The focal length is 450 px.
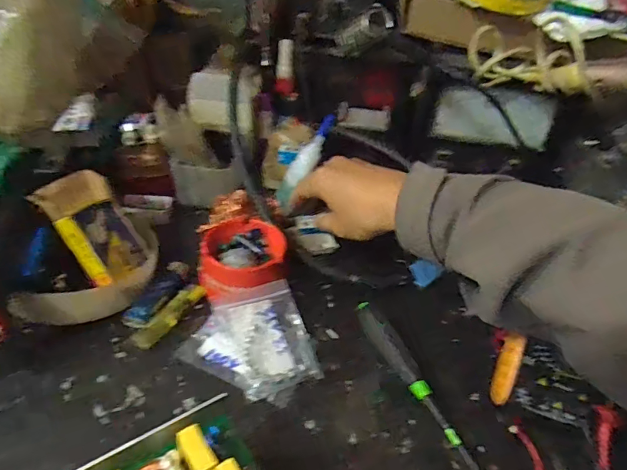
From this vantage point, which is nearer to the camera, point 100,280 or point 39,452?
point 39,452

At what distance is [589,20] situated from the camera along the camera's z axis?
45.7cm

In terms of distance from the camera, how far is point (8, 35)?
1.368 ft

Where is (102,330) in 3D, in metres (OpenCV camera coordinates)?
(-0.183, 0.083, 0.387)

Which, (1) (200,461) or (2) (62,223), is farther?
(2) (62,223)

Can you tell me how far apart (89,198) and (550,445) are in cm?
44.2

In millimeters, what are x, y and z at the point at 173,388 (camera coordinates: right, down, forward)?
(-109, 120, 349)

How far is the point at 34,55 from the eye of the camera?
447mm

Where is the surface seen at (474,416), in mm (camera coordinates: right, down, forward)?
(129, 145, 357)

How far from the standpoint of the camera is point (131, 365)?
363mm

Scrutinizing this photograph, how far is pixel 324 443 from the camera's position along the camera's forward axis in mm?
327

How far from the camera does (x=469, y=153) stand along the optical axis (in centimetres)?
55.5

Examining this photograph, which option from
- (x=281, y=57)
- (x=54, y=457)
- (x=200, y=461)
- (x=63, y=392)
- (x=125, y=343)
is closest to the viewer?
(x=200, y=461)

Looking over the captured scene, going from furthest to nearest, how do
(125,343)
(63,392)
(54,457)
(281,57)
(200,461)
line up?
(281,57) → (125,343) → (63,392) → (54,457) → (200,461)

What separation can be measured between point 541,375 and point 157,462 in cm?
27.8

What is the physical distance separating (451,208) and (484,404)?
6.80 inches

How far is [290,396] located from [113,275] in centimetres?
18.9

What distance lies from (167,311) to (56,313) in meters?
0.09

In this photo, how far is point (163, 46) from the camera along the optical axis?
0.59 m

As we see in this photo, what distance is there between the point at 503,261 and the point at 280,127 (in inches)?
15.04

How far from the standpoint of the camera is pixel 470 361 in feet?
1.30

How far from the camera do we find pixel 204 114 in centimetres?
56.0

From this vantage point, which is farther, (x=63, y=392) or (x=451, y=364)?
(x=451, y=364)
